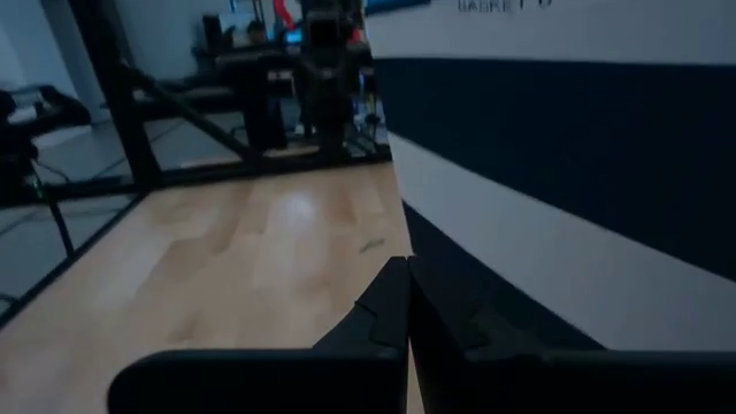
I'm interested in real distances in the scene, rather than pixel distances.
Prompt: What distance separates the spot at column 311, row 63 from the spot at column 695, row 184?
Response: Roughly 0.513 m.

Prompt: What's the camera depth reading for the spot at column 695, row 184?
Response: Roughly 0.118 m.

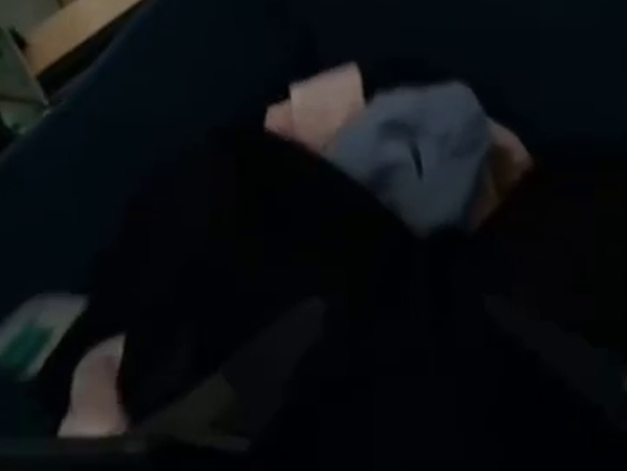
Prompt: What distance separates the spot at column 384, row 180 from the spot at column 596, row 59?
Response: Roughly 0.102 m.

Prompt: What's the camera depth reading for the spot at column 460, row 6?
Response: Roughly 0.243 m.

